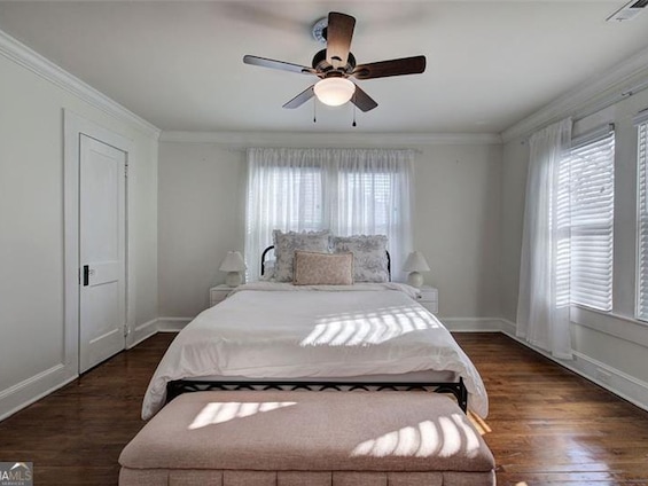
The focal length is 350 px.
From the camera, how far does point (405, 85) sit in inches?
118

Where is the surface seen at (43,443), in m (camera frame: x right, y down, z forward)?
(-1.65, 1.17, 2.08)

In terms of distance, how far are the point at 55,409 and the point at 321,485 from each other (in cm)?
219

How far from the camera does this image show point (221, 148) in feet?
14.8

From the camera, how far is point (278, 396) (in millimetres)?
1842

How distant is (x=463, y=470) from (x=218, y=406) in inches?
44.0

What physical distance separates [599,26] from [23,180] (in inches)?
155

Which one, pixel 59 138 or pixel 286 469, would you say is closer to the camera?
pixel 286 469

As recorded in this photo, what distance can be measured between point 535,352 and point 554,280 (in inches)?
34.7

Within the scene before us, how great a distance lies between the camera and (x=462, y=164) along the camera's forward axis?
4538 millimetres

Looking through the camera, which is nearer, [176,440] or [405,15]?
[176,440]

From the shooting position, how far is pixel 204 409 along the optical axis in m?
1.67

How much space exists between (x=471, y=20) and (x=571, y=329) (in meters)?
2.79

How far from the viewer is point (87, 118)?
125 inches

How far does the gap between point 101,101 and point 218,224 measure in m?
1.78

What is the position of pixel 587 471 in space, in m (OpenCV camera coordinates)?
(1.38, 1.20, 1.82)

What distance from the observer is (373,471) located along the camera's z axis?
1377 mm

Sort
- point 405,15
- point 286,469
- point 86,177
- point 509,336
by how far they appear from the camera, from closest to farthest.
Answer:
1. point 286,469
2. point 405,15
3. point 86,177
4. point 509,336

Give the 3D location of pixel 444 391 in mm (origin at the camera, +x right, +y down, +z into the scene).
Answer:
(675, 832, 1961)

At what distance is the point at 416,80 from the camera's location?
292 cm

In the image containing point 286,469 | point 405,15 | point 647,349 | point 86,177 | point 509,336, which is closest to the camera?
point 286,469

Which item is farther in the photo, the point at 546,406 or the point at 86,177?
the point at 86,177

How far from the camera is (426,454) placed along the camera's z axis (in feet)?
4.53
